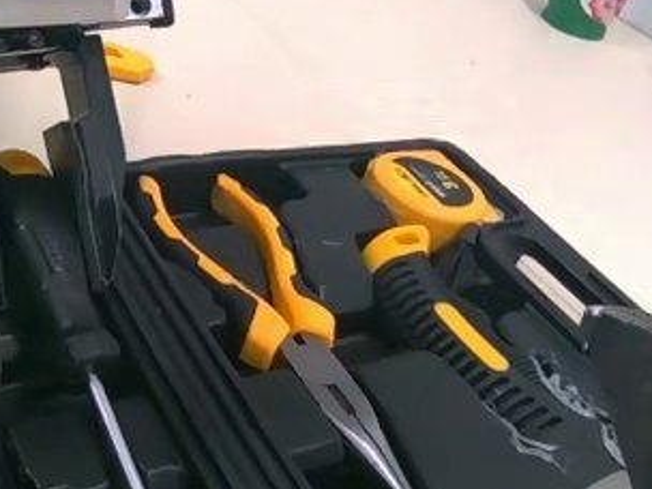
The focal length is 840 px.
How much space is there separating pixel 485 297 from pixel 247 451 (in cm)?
13.6

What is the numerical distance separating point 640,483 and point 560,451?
0.601 feet

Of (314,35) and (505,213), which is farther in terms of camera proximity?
(314,35)

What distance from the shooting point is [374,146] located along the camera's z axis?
387 mm

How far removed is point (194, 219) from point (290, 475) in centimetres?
13.5

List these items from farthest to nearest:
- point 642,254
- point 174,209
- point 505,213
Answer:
point 642,254, point 505,213, point 174,209

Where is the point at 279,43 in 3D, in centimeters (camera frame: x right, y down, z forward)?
(-3.0, -12.4, 52.5)

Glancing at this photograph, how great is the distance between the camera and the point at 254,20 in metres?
0.546

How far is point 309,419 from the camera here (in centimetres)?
24.7

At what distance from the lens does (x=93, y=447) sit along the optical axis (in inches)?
8.73

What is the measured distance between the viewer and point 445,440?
25.5 centimetres

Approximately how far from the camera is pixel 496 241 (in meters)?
0.350

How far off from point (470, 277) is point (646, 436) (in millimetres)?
248

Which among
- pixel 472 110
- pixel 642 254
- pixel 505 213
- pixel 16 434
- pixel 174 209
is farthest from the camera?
pixel 472 110

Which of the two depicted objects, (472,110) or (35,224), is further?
(472,110)

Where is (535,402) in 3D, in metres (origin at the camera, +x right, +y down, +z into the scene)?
(0.066, 0.051, 0.278)

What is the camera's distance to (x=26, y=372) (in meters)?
0.243

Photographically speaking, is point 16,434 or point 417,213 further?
point 417,213

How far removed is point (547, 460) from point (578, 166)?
0.916ft

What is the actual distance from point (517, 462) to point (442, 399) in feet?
0.094

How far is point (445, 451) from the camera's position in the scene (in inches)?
9.92

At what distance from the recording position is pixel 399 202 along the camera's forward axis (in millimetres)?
351

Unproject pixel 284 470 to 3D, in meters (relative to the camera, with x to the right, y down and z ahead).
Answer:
(-0.012, 0.060, 0.224)
